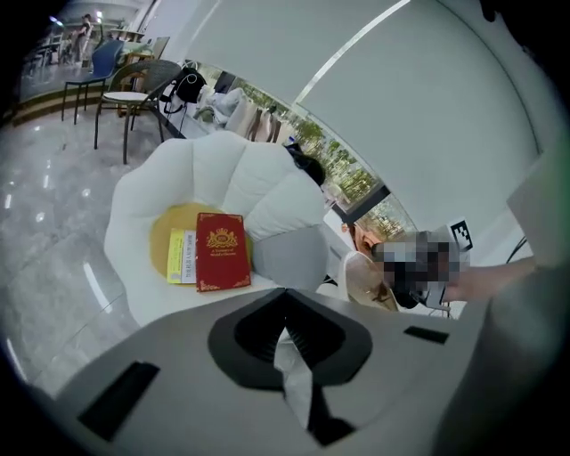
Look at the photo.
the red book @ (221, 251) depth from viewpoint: 16.8 inches
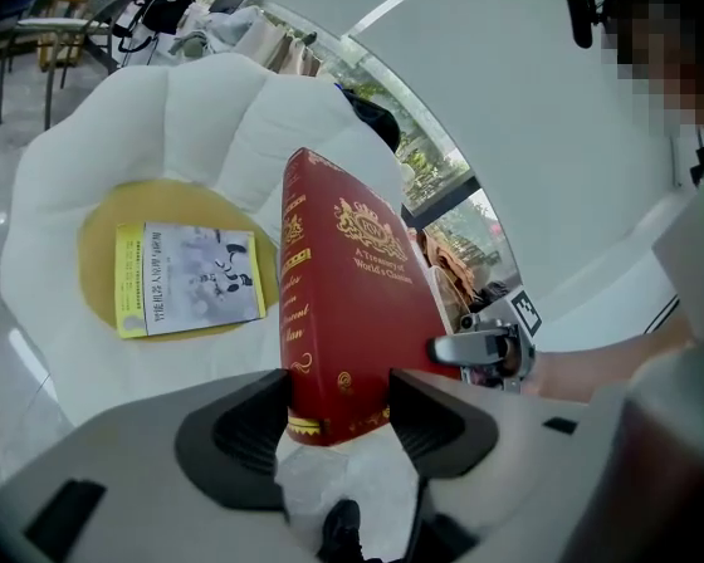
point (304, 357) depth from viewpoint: 3.3 inches
